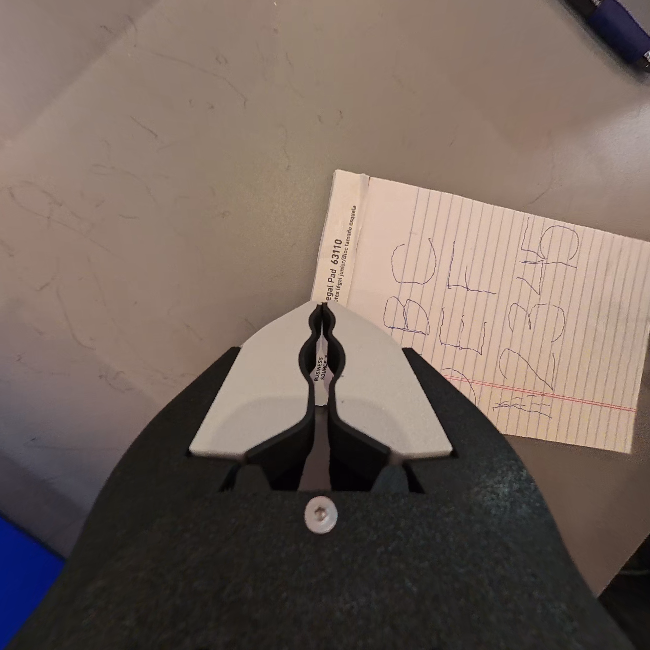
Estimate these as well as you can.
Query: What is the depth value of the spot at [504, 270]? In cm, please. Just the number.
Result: 16.1
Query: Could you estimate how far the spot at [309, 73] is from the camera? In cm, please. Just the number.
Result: 14.9
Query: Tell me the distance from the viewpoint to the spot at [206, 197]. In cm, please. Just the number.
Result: 14.5
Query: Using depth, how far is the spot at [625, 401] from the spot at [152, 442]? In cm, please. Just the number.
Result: 25.0
